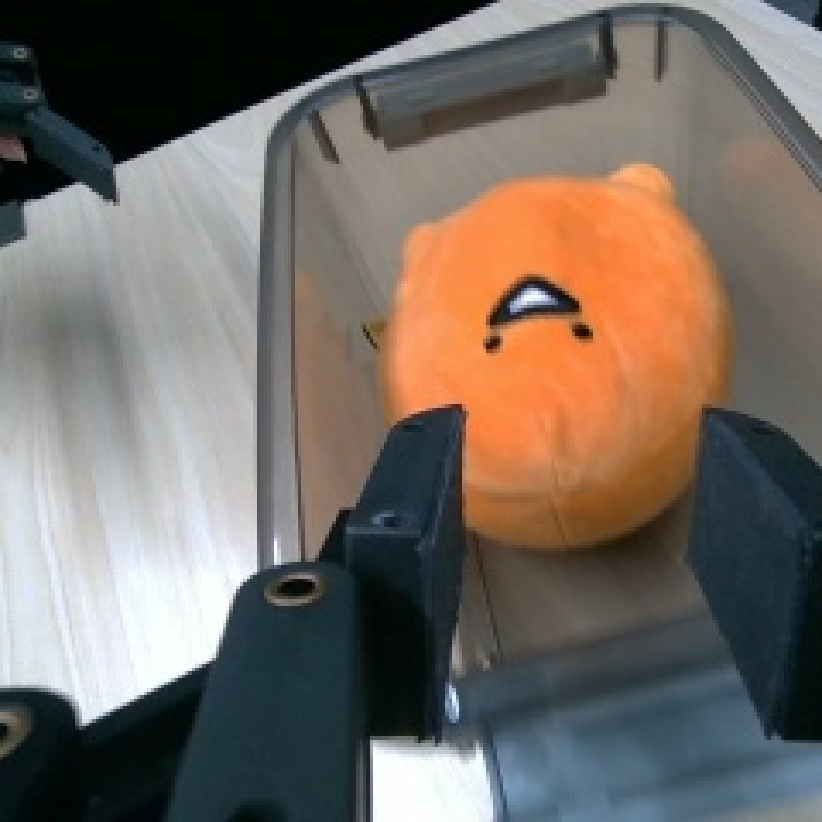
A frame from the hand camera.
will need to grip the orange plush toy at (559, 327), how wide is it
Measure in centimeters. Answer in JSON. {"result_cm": 11.5}
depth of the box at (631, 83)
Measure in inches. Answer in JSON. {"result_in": 11.3}
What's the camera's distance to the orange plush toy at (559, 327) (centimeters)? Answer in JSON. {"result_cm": 21.5}
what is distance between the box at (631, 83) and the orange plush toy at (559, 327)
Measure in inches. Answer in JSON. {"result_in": 5.1}
